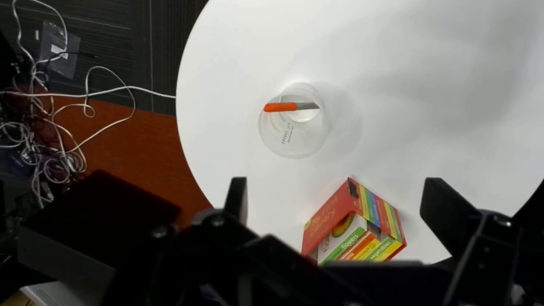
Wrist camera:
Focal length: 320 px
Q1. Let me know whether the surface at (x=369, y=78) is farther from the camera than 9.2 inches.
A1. Yes.

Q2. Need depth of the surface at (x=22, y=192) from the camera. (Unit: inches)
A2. Approximately 72.9 inches.

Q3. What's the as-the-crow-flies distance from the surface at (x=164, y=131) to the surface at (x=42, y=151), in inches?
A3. Approximately 29.4 inches.

